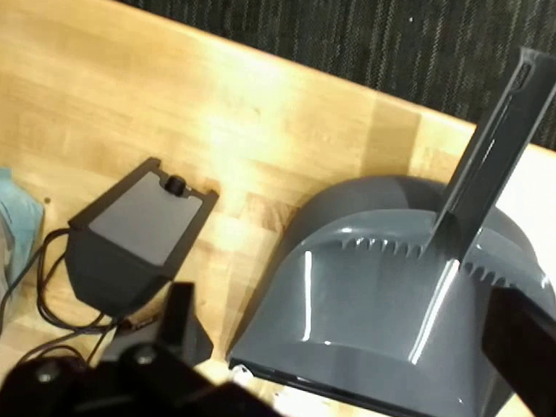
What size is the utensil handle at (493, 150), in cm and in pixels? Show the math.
True span ≈ 13.3 cm
Edge pixels: (441, 247), (546, 54)
Span in the image = √((546 − 441)² + (247 − 54)²) = 220 px
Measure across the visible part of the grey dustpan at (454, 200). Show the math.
True span ≈ 31.0 cm
Edge pixels: (357, 404), (527, 49)
Span in the image = √((527 − 357)² + (404 − 49)²) = 394 px
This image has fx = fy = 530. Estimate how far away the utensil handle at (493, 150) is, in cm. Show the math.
Depth = focal length × true span ÷ span in the image = 530 × 13.3 ÷ 220 = 32.0 cm
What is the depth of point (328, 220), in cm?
37.2
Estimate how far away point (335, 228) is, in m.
0.364
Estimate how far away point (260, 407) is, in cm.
9.0
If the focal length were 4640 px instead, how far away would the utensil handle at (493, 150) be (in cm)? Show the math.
Depth = focal length × true span ÷ span in the image = 4640 × 13.3 ÷ 220 = 280.5 cm
